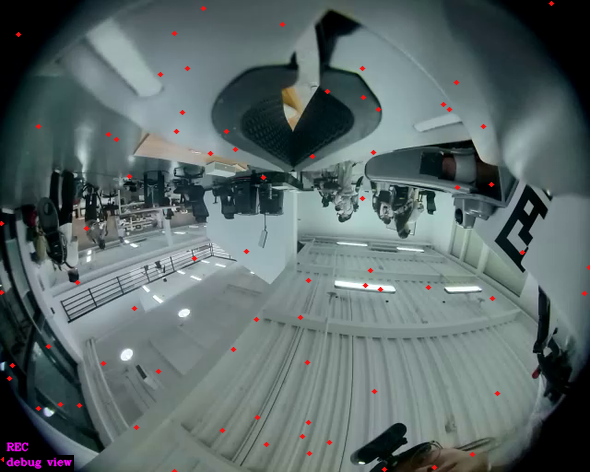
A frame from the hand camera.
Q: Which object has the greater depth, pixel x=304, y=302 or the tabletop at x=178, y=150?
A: pixel x=304, y=302
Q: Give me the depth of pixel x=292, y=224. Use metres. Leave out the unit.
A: 3.16
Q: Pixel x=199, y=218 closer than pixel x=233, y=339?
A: no
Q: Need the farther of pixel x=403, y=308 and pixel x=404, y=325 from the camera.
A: pixel x=403, y=308
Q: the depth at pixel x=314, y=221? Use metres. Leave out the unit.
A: 5.15
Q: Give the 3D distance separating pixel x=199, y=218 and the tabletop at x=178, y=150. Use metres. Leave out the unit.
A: 2.46
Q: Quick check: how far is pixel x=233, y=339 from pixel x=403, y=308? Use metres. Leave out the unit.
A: 2.64
